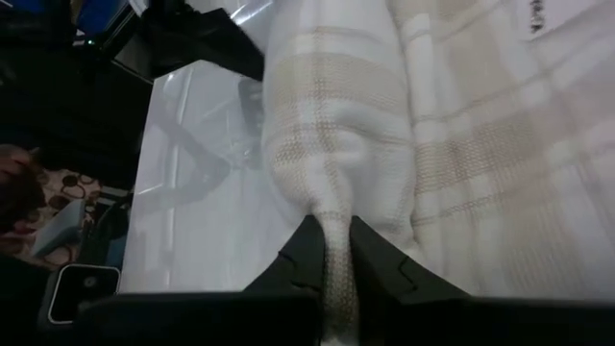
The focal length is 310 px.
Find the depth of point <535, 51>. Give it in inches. 4.8
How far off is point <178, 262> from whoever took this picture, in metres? 0.222
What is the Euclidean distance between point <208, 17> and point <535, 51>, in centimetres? 18.9
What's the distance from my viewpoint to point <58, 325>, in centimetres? 22.3
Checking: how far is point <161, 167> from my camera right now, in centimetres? 27.7
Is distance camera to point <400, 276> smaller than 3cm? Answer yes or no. No.
